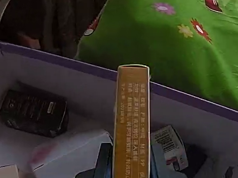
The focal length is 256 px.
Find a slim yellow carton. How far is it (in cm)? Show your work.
Position in the image: (132, 154)
Endpoints: (113, 153), (149, 154)
Span in the image = √((149 − 113)² + (154 − 153)²) = 36 px
Actual span ≈ 1.5 cm
Distance = focal length × actual span ÷ span in the image = 256 × 1.5 ÷ 36 = 10.7 cm
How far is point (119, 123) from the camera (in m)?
0.108
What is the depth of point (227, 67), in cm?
26.7
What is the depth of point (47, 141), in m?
0.306
